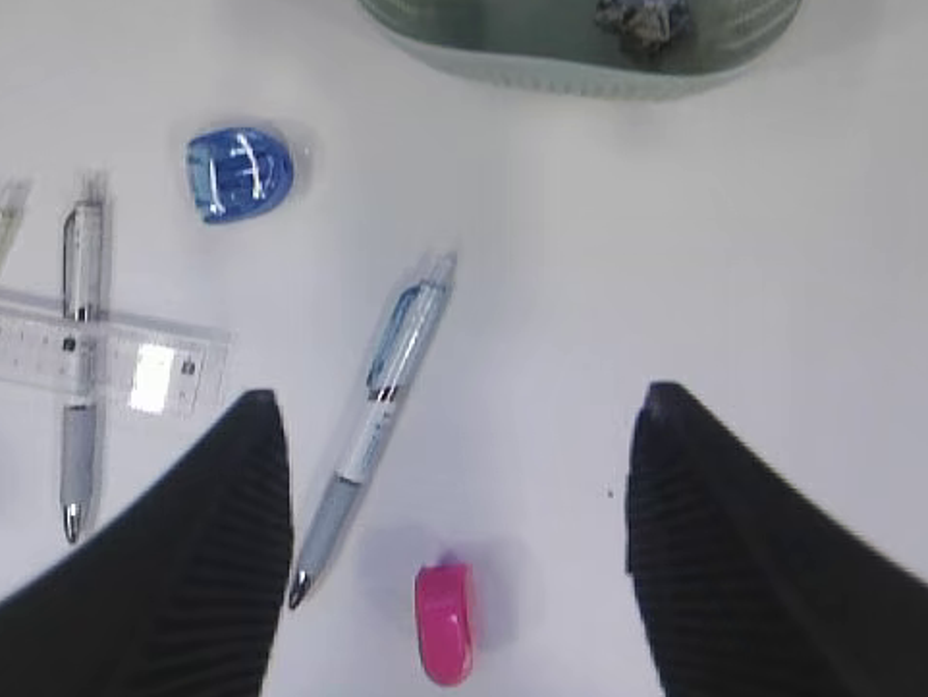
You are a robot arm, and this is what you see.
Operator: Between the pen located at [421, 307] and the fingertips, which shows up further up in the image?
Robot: the pen located at [421, 307]
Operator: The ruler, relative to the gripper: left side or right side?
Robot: left
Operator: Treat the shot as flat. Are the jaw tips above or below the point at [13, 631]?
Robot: above
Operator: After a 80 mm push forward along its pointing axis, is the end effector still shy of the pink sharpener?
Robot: yep
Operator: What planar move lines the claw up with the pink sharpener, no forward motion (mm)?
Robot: left 1, down 193
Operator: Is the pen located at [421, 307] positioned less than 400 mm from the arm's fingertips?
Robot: yep
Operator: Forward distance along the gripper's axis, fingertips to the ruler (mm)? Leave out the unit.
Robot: 232
